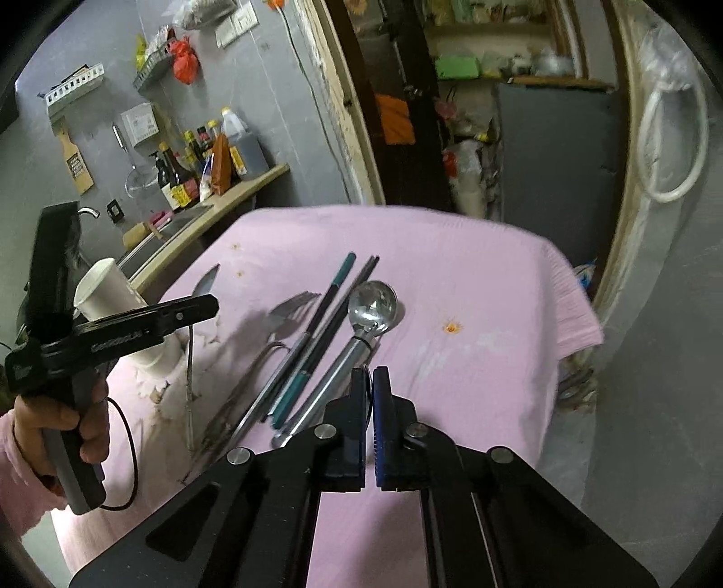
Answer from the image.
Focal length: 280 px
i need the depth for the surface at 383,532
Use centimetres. 11.2 cm
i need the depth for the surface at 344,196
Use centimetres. 74.7 cm
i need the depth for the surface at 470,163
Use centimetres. 125.4 cm
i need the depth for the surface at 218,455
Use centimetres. 16.7 cm
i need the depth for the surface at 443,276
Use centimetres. 23.7 cm
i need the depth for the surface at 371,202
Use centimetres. 73.6 cm
